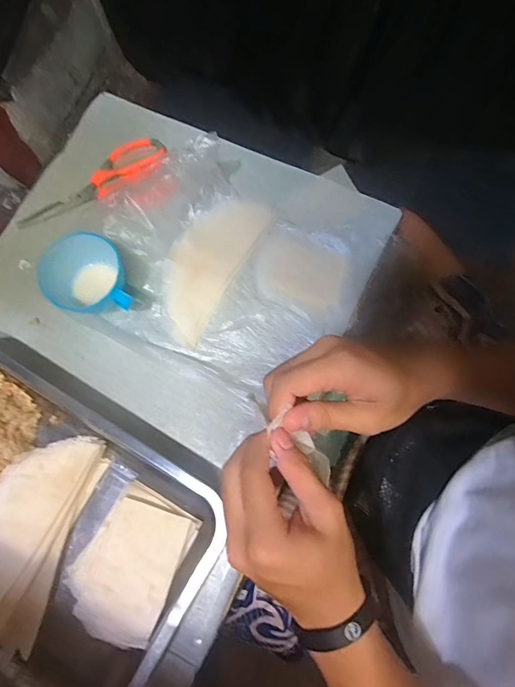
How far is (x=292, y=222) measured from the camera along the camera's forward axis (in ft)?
1.551

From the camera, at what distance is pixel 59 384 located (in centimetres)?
43.0

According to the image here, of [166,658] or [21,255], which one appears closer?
[166,658]

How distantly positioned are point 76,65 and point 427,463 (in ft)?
4.660

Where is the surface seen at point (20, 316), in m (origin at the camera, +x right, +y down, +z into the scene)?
(-0.280, -0.032, 0.450)

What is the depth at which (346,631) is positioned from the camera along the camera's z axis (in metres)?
0.234

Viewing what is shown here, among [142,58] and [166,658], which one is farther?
[142,58]

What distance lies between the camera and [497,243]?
1.103 m

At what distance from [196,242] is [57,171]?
0.216m

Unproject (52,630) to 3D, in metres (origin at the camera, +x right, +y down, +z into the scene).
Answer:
(-0.202, 0.282, 0.374)

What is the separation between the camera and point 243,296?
453mm

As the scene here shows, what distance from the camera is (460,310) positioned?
0.504m

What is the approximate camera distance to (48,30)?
3.381ft

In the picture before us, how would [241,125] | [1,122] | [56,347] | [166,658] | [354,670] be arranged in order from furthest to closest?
[241,125], [1,122], [56,347], [166,658], [354,670]

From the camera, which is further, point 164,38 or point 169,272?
point 164,38

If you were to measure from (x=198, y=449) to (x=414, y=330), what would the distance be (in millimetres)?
322

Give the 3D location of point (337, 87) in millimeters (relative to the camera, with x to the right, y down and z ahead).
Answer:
(206, -658, 979)

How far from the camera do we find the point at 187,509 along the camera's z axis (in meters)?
0.397

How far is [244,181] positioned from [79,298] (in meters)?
0.249

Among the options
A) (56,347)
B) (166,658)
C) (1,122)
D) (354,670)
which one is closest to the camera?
(354,670)

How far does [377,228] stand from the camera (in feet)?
1.503

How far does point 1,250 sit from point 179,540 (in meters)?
0.402

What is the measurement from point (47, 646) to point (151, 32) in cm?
139.1
